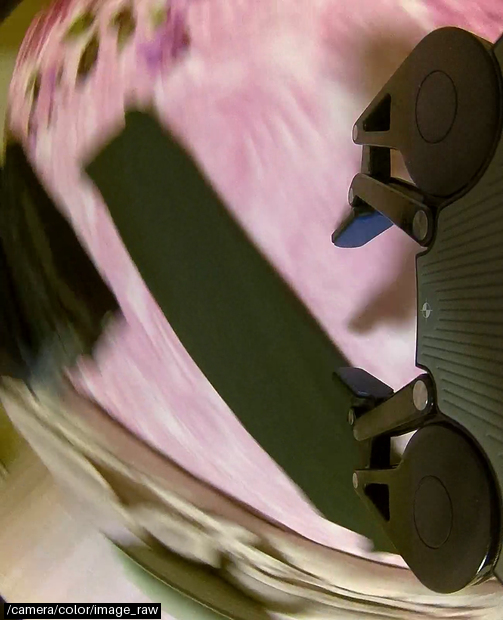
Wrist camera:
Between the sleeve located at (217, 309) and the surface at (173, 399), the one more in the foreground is the sleeve located at (217, 309).
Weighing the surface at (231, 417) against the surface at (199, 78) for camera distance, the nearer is the surface at (199, 78).
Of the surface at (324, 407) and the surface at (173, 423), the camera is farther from the surface at (173, 423).
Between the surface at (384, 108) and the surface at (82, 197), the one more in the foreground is the surface at (384, 108).
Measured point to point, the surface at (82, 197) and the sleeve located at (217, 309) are 152 millimetres apart.
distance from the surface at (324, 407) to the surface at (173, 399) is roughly 160 millimetres
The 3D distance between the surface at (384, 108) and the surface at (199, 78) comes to 105 millimetres.
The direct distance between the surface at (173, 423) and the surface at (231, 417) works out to 105 millimetres.
